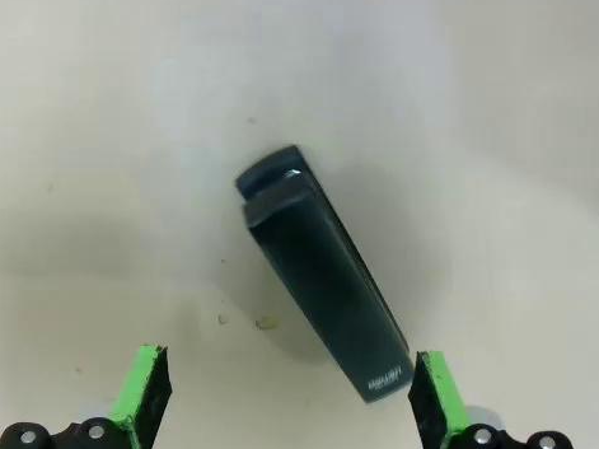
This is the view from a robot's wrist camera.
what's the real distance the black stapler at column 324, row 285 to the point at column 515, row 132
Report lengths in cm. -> Approx. 11.3cm.
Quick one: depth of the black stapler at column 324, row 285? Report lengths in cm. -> Approx. 17.3cm.
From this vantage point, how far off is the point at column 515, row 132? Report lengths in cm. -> Approx. 19.6cm.
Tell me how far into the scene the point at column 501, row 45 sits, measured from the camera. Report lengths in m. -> Approx. 0.185m.
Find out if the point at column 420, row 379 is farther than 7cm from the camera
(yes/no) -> Yes.
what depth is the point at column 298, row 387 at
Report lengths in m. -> Approx. 0.230m.
